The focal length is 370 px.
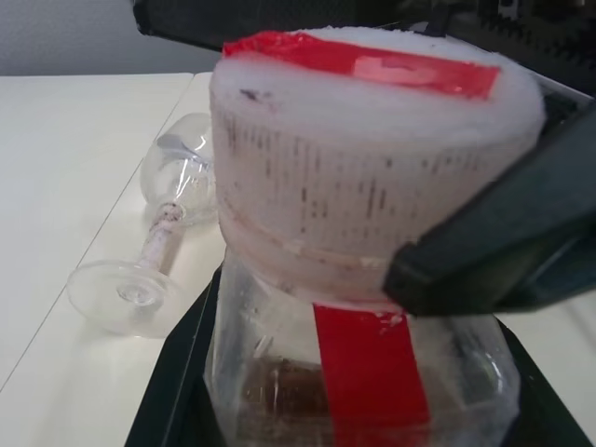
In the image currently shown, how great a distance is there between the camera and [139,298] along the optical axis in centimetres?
21.7

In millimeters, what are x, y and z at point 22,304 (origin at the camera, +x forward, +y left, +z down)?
(248, 187, 53)

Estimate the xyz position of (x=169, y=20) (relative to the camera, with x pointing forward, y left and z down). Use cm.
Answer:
(7.4, 2.6, -4.2)

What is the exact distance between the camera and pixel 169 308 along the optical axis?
0.762ft

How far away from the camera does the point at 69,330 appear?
9.14 inches

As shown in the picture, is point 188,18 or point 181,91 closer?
point 188,18

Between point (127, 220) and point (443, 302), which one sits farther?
point (127, 220)

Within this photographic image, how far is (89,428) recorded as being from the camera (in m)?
0.19

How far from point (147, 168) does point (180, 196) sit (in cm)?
3.7

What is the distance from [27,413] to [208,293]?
0.20m

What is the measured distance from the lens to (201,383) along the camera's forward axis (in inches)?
2.44

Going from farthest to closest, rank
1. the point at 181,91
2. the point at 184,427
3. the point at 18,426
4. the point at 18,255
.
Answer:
the point at 181,91 > the point at 18,255 > the point at 18,426 > the point at 184,427

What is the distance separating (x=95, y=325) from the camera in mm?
235

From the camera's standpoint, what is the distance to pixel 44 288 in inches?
10.13

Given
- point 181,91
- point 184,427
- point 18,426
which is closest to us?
point 184,427

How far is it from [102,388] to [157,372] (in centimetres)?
17.8

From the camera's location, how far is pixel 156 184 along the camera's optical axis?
0.905 feet

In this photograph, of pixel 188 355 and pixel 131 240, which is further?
pixel 131 240

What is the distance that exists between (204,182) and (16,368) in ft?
0.55

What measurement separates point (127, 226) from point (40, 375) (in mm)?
126

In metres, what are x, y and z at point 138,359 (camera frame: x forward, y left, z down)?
(0.217, 0.095, 0.080)

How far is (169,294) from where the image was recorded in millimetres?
222

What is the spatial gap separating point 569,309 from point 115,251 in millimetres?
327
